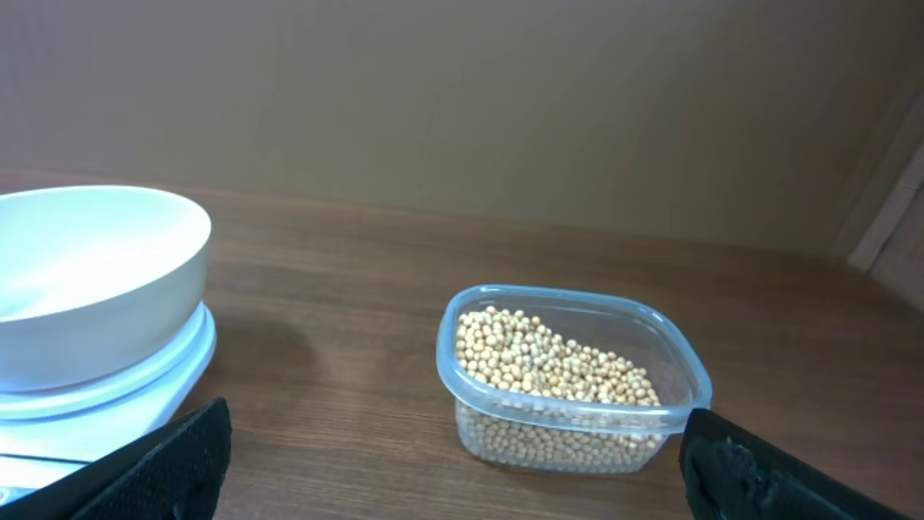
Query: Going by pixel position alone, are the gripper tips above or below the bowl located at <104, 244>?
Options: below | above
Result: below
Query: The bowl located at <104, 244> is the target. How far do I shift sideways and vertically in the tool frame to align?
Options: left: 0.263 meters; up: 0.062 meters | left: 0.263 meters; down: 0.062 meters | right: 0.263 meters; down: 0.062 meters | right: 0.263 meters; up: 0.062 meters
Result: left: 0.263 meters; down: 0.062 meters
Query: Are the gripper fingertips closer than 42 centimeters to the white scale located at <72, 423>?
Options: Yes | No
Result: Yes
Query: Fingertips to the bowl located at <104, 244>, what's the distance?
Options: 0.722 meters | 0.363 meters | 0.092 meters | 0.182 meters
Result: 0.363 meters
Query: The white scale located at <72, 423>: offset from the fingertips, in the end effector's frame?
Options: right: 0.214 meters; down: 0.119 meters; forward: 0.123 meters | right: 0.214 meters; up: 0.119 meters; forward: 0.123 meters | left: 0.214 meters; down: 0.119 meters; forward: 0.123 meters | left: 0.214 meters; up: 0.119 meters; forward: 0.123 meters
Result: left: 0.214 meters; down: 0.119 meters; forward: 0.123 meters
